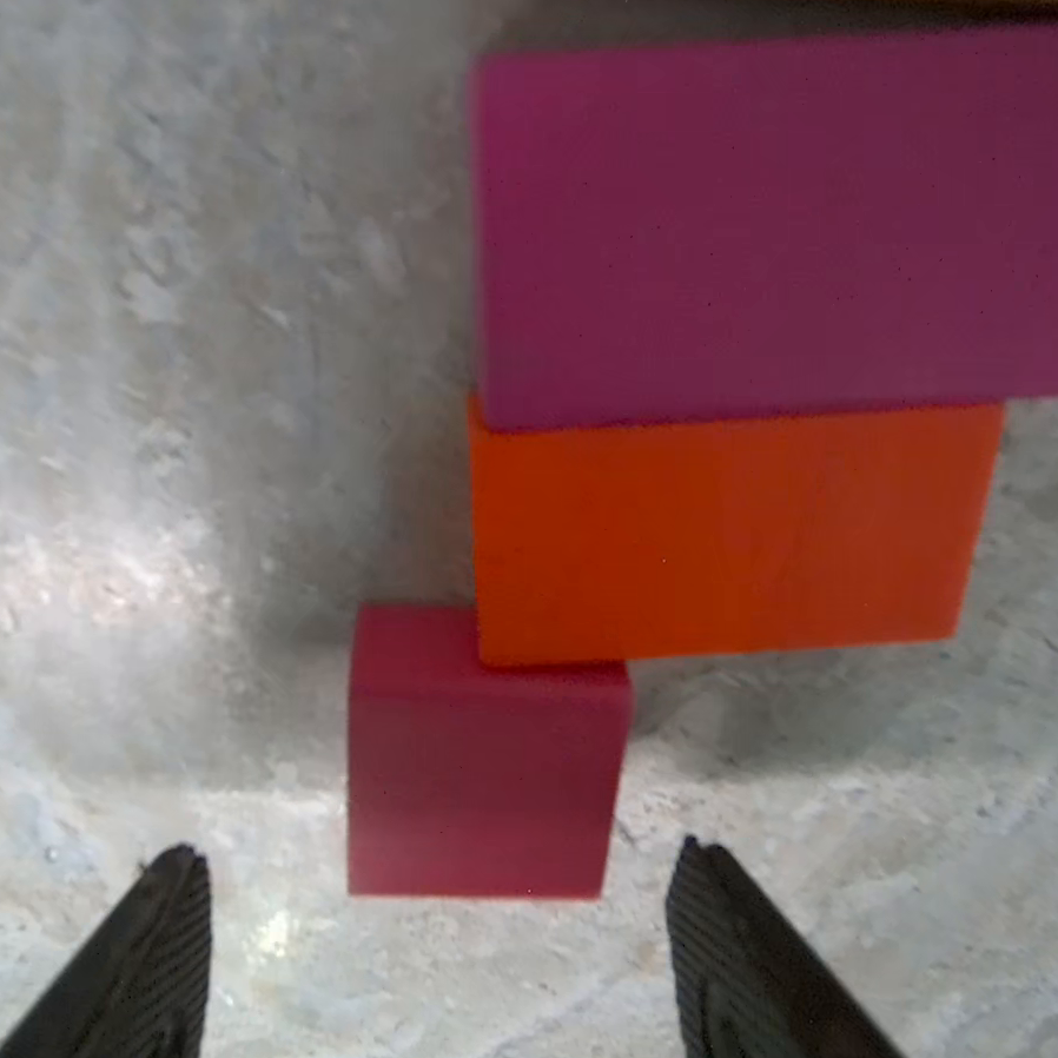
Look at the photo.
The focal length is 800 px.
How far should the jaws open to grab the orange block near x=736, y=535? About 23 millimetres.
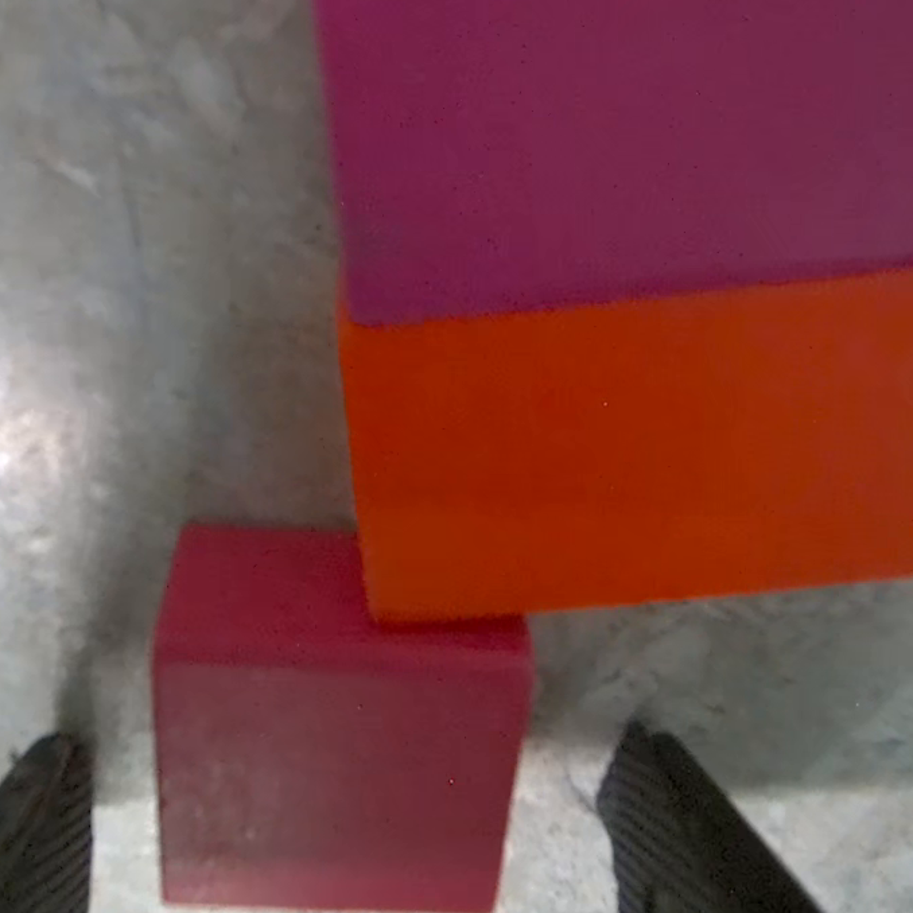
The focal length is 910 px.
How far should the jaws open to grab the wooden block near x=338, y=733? About 30 millimetres.
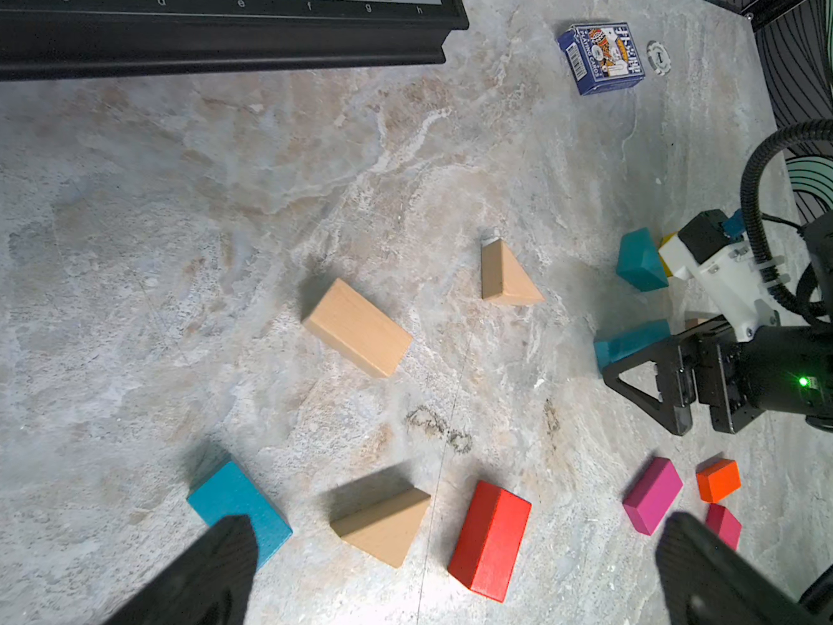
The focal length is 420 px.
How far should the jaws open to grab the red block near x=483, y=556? About 38 millimetres.
